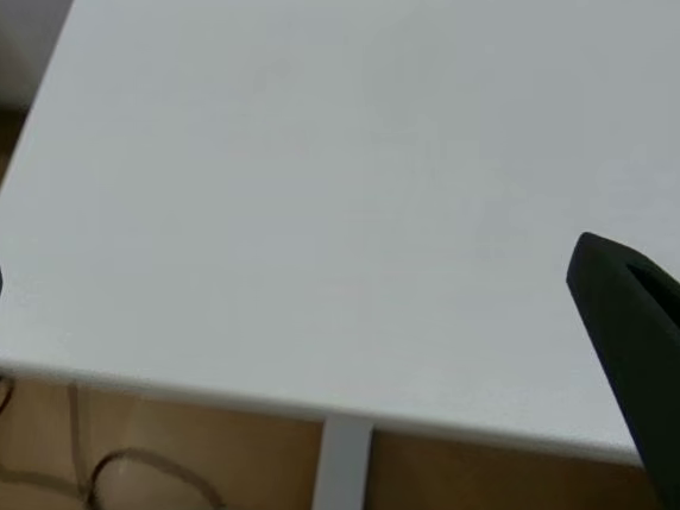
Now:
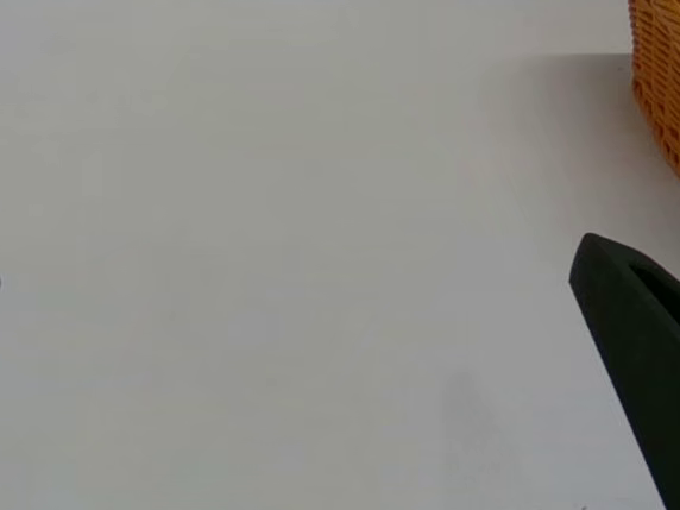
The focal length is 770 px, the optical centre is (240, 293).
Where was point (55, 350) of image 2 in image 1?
[294, 190]
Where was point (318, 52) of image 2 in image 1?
out of view
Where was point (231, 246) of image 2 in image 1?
[472, 91]
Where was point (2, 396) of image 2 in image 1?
[247, 231]
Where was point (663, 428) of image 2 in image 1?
on the gripper
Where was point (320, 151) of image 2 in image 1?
out of view
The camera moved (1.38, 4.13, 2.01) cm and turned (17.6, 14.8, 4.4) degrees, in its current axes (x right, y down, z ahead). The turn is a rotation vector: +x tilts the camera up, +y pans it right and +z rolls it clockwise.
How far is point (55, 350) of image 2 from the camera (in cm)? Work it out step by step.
Same point in image 1: (294, 190)
Lens distortion: small
Without the rotation = (294, 190) rotated by (-17.6, -14.8, -4.4) degrees = (93, 434)
Parallax in y = 434 - 350 = 84 px
Pixels from centre = 434 - 293 = 141 px
Depth = (focal length * move down - pixels from centre * move ahead) / parallax = (770 * 4.13 - 141 * 2.01) / 84 = (3180.1 - 283.41) / 84 = 2896.69 / 84 = 34.5 cm
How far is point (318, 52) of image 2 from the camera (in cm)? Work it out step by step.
Same point in image 1: out of view, so can't triangulate
Estimated depth ≈ 51.6 cm
